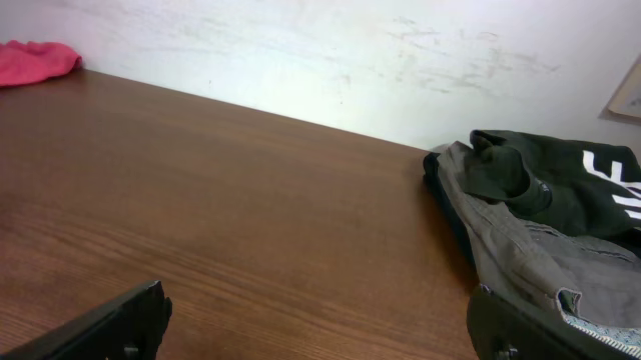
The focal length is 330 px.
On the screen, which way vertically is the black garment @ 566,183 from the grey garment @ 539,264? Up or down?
up

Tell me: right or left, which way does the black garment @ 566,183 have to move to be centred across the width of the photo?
left

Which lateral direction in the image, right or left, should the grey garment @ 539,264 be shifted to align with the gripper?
left

